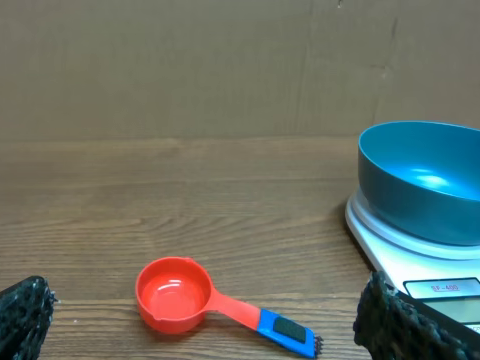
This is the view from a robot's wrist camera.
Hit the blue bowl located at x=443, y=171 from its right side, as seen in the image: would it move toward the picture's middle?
yes

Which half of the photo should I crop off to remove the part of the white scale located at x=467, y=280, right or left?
right

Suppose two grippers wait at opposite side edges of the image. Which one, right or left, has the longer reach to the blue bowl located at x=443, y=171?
left

